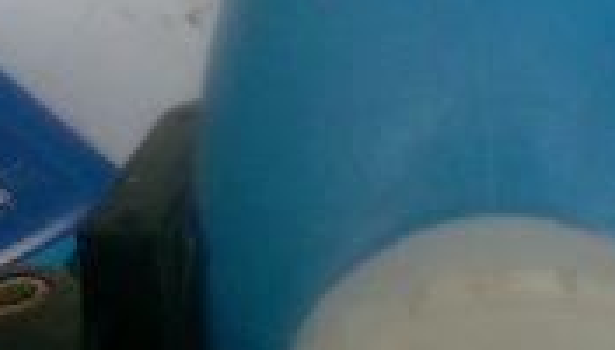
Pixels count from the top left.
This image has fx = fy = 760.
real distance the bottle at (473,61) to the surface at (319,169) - 1.8 cm
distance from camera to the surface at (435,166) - 7.1 cm
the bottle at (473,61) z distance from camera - 7.3 cm
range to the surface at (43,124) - 37.4 cm
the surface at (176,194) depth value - 8.3 cm
